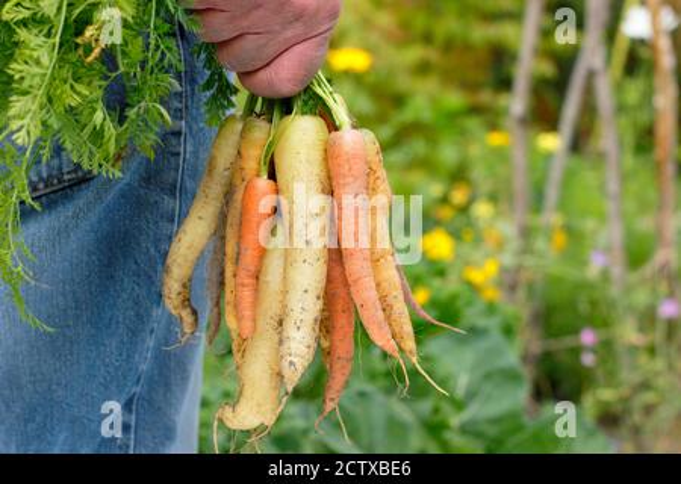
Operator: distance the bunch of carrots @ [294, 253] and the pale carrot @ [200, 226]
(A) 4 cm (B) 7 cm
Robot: (B)
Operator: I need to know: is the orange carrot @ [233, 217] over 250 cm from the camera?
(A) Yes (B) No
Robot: (B)
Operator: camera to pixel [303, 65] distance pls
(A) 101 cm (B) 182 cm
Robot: (A)
